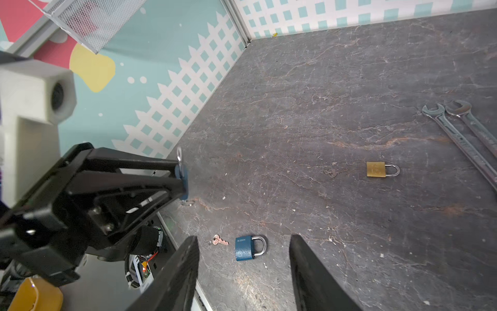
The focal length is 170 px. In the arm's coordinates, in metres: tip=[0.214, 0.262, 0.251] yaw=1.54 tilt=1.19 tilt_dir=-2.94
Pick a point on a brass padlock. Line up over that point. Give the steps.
Brass padlock: pixel (377, 171)
Where the gripper would land: (321, 276)
Offset right in the image ≈ 0.121 m
Offset up in the image ≈ 0.125 m
Image right, in the arm's axes = (cos(yaw), sin(yaw)) = (cos(1.54), sin(1.54)) = (0.031, 1.000)
Image up, in the arm's axes = (-sin(yaw), cos(yaw)) = (-1.000, 0.031)
Move = offset right × image right + offset up × image up = 0.121 × (0.031, 1.000) + 0.125 × (-1.000, 0.031) = (-0.121, 0.125) m
Target = tip + move = (0.214, 0.262) + (-0.121, 0.125) = (0.093, 0.387) m
Length of the move = √((-0.121)² + 0.125²) = 0.174 m
Lined up already (within 0.02 m)? 0.174 ≥ 0.02, so no
